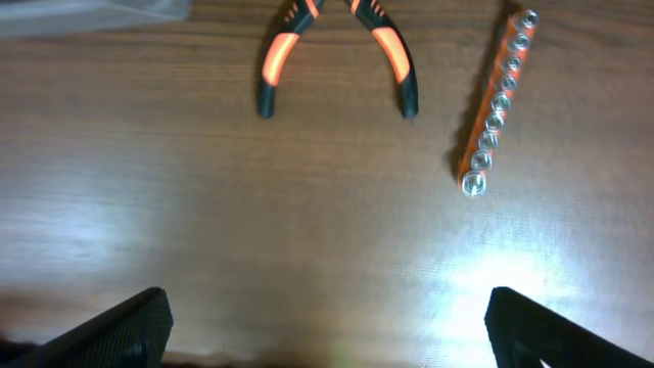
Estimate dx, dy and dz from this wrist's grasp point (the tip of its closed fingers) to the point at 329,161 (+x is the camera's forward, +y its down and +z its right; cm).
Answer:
(16.9, -5.2, 0.5)

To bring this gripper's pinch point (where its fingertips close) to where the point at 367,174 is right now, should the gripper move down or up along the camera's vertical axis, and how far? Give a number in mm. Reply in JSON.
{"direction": "up", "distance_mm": 42}

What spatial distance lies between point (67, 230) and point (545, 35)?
433 mm

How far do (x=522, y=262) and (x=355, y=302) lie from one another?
143 mm

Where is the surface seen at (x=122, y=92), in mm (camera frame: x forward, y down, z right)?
(271, -75, -166)

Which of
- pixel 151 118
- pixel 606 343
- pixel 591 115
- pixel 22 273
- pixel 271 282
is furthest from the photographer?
pixel 22 273

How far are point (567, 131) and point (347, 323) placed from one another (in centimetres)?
23.6

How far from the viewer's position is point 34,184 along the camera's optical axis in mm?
309

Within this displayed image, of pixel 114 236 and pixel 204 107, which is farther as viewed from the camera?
pixel 114 236

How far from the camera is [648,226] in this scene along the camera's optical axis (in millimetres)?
245

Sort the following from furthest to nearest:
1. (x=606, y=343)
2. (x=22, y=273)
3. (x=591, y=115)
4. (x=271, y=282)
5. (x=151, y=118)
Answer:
(x=22, y=273) > (x=271, y=282) > (x=151, y=118) > (x=591, y=115) > (x=606, y=343)

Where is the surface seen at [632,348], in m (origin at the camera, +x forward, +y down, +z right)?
(0.275, 0.137, 0.256)

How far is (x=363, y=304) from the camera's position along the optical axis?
0.298m

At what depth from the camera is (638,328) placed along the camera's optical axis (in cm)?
26.9

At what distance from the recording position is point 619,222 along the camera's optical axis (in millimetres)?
247

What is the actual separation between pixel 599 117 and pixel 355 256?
0.206 m

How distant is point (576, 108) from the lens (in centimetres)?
22.9

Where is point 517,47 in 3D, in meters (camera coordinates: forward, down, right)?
(0.208, -0.086, 0.123)

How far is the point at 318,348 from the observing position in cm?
31.8

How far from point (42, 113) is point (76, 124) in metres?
0.032

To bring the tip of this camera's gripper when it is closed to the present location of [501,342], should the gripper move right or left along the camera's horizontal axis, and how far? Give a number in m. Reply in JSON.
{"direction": "right", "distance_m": 0.048}

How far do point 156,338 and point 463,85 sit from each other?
0.234 metres

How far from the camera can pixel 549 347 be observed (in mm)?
69

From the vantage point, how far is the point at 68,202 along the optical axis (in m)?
0.309

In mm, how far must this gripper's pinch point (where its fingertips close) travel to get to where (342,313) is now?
226

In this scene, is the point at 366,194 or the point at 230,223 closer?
the point at 366,194

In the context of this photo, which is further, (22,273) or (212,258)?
(22,273)
